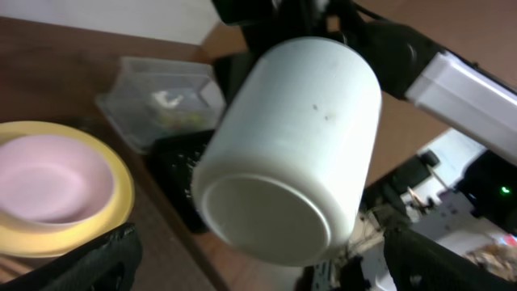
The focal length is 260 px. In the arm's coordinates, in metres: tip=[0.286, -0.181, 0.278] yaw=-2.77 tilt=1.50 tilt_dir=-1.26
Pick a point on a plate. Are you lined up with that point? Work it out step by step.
Plate: pixel (24, 243)
Spot straight below the gripper: (257, 238)
Gap right in the picture ≈ -0.080 m
Gap up in the picture ≈ 0.107 m
Picture right, in the arm's axes = (cos(yaw), sin(yaw)) = (cos(-2.77), sin(-2.77)) = (-0.932, -0.363)
Picture up, in the arm's axes = (-sin(yaw), cos(yaw)) = (0.363, -0.932)
Move = gap right × picture right + gap up × picture up = -0.080 × (-0.932, -0.363) + 0.107 × (0.363, -0.932) = (0.113, -0.071) m
Goal = tip + move = (0.286, -0.181) + (0.113, -0.071) = (0.399, -0.252) m
Distance to move = √(0.113² + (-0.071)²) = 0.133 m
Lined up (within 0.02 m)? 0.133 ≥ 0.02, so no
